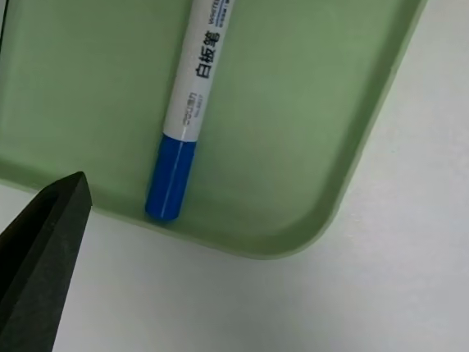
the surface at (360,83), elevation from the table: 0.0 inches
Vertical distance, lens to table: 9.5 inches
